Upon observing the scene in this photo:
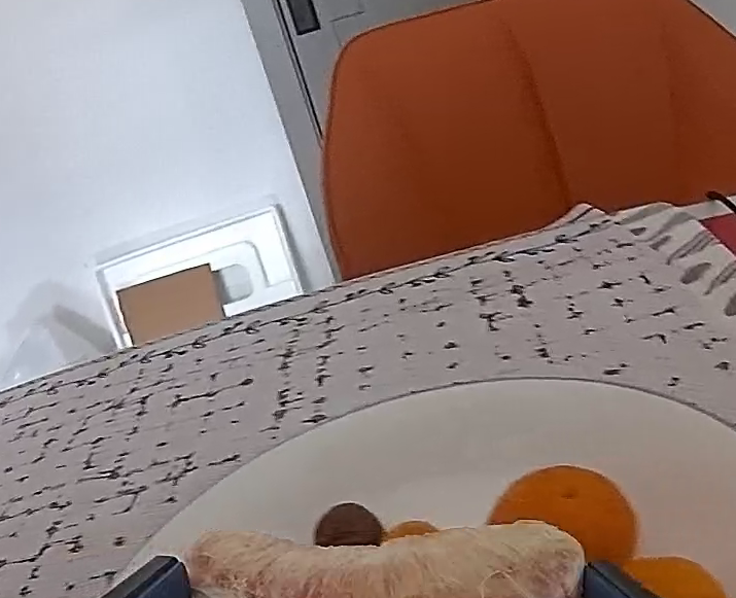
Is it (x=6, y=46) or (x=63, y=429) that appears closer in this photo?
(x=63, y=429)

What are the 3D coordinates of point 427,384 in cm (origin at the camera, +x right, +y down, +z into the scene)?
(2.7, 3.9, 34.9)

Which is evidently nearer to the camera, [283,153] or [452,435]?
[452,435]

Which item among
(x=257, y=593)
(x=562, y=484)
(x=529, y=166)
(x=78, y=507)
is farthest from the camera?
(x=529, y=166)

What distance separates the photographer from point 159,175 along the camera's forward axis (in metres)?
1.698

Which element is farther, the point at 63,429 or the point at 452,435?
the point at 63,429

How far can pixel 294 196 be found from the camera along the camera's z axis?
171.7cm

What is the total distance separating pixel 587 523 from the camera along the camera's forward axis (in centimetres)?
18.8

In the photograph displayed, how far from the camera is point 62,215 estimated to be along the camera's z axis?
1722mm

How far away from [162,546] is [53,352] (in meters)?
1.525

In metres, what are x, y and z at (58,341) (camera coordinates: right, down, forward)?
(-0.708, 0.084, 1.657)

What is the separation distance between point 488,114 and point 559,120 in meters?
0.076

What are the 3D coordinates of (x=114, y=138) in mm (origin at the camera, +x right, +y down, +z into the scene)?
(-574, -375, 1665)

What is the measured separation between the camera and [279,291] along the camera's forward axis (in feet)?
5.771

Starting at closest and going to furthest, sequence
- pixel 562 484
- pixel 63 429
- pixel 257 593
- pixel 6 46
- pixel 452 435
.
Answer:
pixel 257 593 → pixel 562 484 → pixel 452 435 → pixel 63 429 → pixel 6 46

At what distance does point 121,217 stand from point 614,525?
5.530ft

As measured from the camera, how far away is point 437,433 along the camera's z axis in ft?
0.849

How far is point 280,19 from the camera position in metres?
1.559

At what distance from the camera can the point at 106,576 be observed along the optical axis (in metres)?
0.283

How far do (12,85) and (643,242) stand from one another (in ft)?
5.269

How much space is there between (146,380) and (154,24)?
4.369ft

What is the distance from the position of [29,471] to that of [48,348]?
4.436 feet

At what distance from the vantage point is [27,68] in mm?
1595
